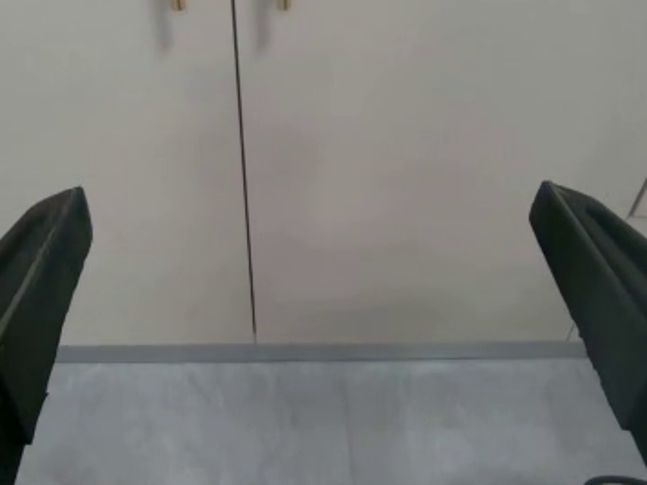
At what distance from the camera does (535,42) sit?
0.528m

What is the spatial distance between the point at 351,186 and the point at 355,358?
0.383 metres

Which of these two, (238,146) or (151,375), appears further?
(151,375)

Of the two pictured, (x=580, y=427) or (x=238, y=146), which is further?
(x=580, y=427)

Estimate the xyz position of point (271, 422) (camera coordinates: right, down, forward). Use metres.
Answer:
(-0.076, 0.258, 0.851)

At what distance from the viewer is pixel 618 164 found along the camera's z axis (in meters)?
0.628

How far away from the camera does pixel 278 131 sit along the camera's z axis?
1.871 feet

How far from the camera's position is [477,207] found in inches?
25.90

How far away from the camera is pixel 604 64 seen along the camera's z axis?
0.548 m

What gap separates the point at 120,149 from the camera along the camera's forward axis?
1.861 ft

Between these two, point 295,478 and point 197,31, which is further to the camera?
point 295,478

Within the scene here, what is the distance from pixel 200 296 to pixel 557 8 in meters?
0.490

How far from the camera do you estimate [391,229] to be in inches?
26.54

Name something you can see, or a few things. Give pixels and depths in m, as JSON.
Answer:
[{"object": "cabinet doors", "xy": [226, 98], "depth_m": 0.540}]

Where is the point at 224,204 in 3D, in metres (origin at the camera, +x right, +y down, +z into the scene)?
(-0.107, -0.041, 0.630)

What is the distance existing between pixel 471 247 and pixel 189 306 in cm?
34.8

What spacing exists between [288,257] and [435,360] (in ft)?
1.184

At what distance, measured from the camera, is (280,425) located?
850mm
